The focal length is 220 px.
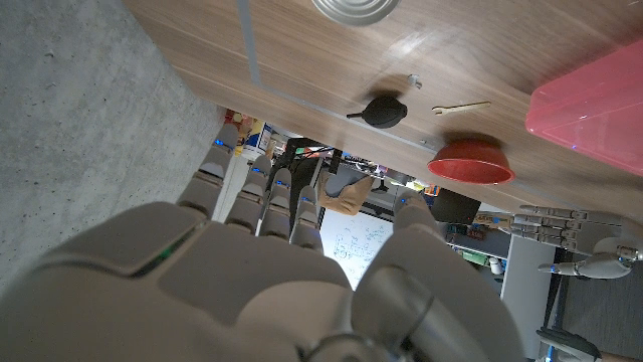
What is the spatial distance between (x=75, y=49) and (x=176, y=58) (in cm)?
20.1

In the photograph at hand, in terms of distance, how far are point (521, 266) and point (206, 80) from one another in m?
2.339

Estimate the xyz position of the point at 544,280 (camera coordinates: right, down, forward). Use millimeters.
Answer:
(1787, 681, 1754)

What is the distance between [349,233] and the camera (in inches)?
91.09

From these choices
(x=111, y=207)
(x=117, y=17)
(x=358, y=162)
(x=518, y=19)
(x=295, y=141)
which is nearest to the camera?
(x=518, y=19)

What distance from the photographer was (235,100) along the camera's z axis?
2.118 ft

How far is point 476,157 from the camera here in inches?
16.68

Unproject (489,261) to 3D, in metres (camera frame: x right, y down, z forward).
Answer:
(1.489, 0.602, 1.919)

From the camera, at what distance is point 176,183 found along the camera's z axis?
2.624 feet

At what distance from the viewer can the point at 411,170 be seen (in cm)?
78.4

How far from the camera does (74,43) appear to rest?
0.334 meters

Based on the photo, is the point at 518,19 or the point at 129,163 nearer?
the point at 518,19

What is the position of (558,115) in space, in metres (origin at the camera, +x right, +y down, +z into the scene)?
(0.275, -0.075, 0.254)

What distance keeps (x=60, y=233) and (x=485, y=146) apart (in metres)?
0.811

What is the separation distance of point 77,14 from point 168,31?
0.409ft

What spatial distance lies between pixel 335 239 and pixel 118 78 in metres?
2.061

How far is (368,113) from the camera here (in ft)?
1.373

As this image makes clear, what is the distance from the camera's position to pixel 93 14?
0.348m

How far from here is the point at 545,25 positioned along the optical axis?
220mm

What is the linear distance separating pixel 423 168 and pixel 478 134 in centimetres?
29.1

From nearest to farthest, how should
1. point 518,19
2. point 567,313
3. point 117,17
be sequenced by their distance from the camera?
point 518,19 < point 117,17 < point 567,313

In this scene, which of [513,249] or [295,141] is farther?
[513,249]

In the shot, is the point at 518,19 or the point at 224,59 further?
the point at 224,59
